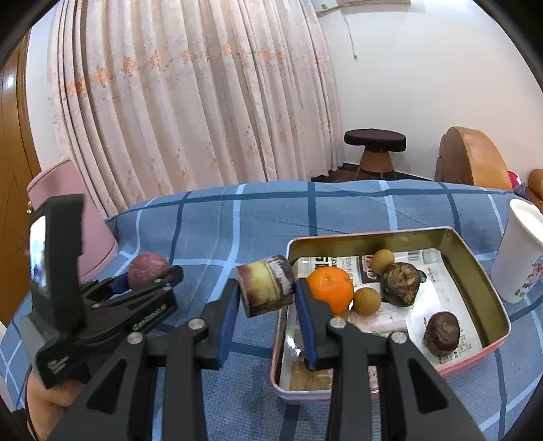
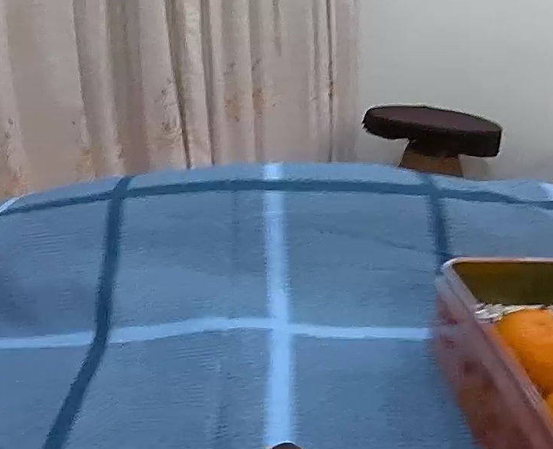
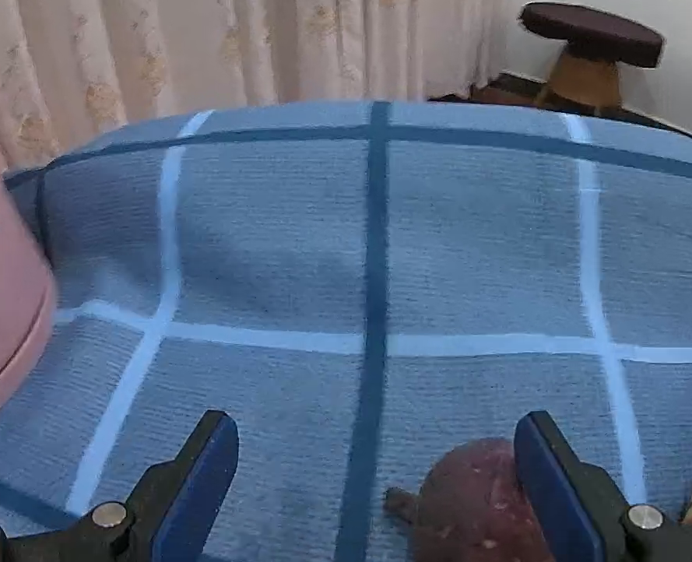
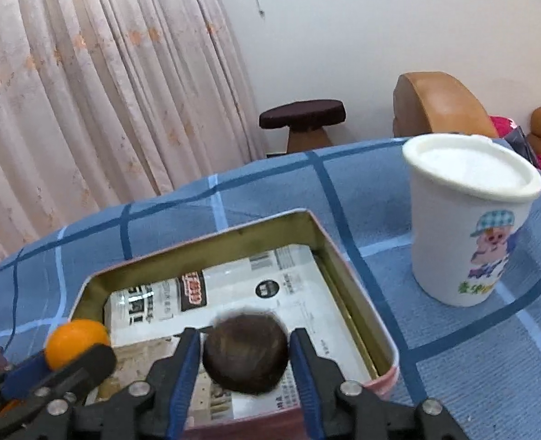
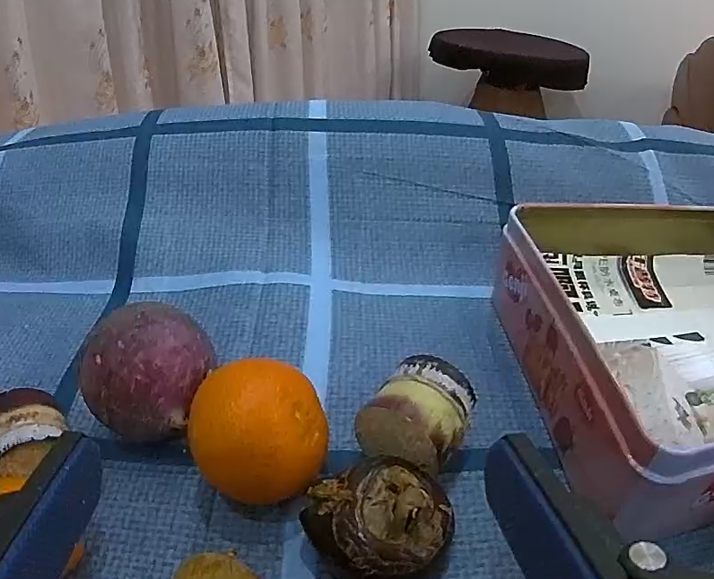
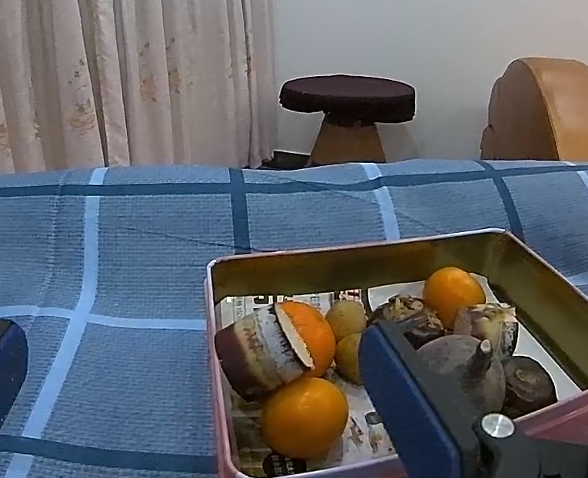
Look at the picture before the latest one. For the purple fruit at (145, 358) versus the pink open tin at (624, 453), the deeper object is the purple fruit.
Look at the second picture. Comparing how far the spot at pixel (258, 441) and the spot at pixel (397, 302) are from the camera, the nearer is the spot at pixel (258, 441).
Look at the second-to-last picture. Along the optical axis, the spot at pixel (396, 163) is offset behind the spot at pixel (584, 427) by 13.3 cm.
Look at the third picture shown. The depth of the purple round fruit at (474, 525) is 10.5 cm.
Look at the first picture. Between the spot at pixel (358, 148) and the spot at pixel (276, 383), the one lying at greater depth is the spot at pixel (358, 148).
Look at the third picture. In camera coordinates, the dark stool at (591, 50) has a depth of 155.0 cm.
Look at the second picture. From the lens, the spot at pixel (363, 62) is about 245.3 cm away.
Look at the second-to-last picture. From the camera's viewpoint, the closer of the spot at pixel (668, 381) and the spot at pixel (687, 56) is the spot at pixel (668, 381).
